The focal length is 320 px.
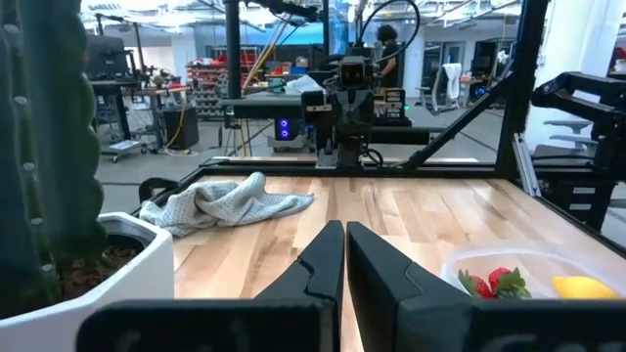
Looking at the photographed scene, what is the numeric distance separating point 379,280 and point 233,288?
13.71 inches

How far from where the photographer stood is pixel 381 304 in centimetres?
6.5

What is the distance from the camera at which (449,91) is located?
4.104 m

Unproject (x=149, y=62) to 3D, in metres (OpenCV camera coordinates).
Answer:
(-2.314, -1.624, 4.361)

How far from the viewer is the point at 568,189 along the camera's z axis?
0.733 metres

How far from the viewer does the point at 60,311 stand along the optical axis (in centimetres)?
15.0

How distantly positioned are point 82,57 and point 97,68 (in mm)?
4254

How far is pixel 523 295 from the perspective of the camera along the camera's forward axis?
1.075ft

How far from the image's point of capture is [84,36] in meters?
0.174

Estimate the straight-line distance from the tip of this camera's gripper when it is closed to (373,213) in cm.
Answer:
48.1

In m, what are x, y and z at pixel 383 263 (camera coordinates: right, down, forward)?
(0.016, 0.019, 0.073)

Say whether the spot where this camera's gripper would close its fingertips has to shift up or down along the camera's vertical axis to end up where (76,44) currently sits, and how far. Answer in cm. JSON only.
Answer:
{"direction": "up", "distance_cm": 9.3}

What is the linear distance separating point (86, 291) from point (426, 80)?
4.777 m

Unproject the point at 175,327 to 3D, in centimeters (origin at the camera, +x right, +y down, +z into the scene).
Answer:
(-1.6, 1.7, 3.5)

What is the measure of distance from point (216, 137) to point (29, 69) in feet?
15.725

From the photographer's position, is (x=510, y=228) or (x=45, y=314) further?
(x=510, y=228)

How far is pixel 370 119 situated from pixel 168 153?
377.9cm

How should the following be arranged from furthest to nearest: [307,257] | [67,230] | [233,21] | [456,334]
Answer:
1. [233,21]
2. [67,230]
3. [307,257]
4. [456,334]

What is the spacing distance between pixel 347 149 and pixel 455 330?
73.2 cm

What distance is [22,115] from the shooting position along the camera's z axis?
151 millimetres

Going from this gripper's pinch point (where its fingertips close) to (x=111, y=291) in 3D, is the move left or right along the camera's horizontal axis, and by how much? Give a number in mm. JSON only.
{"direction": "left", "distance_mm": 117}

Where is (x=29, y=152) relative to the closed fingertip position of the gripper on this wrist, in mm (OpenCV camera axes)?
(-153, -32, 47)

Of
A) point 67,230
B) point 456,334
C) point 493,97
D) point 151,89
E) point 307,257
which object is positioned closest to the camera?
point 456,334

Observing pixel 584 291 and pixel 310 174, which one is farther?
pixel 310 174

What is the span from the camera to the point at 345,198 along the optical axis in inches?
25.32

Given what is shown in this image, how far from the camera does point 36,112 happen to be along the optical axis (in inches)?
6.23

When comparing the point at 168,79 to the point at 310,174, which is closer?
the point at 310,174
